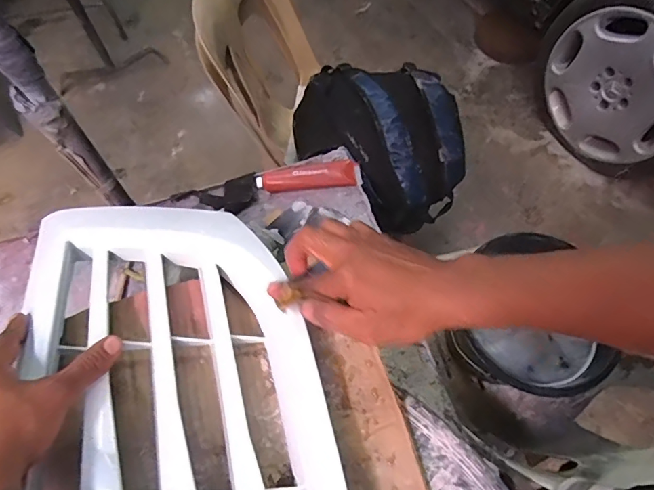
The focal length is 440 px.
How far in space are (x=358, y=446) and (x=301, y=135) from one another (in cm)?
81.3

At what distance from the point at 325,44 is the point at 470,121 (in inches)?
27.67

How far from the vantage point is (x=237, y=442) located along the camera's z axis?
0.34 meters

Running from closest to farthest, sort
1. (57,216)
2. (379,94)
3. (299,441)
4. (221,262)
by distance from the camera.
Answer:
(299,441) < (221,262) < (57,216) < (379,94)

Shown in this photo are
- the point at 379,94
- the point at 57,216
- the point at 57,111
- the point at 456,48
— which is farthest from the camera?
the point at 456,48

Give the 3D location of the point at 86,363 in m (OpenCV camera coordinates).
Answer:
(-0.183, 0.090, 0.337)

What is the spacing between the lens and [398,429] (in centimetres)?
38.0

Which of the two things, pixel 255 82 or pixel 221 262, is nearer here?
pixel 221 262

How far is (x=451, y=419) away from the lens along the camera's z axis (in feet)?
1.96

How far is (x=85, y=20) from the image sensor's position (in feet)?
5.21

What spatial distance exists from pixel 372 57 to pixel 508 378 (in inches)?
61.22

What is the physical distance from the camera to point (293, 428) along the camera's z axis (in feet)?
1.20

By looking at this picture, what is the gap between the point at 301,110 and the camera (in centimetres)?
105.9

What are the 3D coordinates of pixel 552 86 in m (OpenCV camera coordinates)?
(0.793, -0.556, 1.560)

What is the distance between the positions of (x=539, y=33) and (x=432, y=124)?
0.98 m

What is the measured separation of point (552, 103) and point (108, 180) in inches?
58.64

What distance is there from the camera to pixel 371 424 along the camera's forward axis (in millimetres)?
383

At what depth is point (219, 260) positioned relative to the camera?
445 millimetres

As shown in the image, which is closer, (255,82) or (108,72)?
(255,82)

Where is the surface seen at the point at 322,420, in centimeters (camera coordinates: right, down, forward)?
(-0.4, 13.7, 34.5)

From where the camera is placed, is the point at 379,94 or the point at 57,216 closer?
the point at 57,216

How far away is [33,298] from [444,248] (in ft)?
3.98

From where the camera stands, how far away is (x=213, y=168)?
1.40 m
